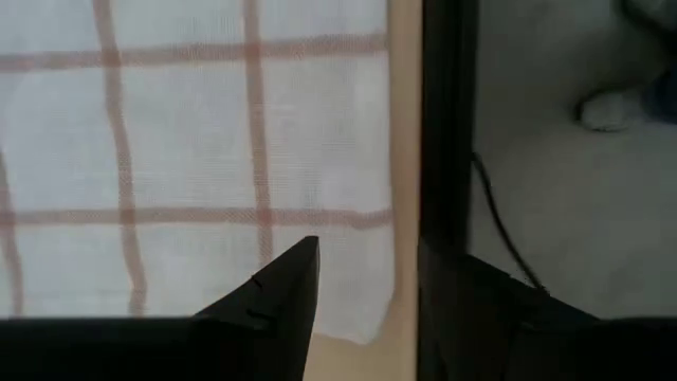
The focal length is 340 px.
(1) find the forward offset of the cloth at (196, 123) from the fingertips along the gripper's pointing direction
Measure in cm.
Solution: 5 cm
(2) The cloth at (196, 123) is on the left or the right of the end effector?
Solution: Left
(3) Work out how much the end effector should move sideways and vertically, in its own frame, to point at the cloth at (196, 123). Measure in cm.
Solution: Left: 7 cm, up: 3 cm
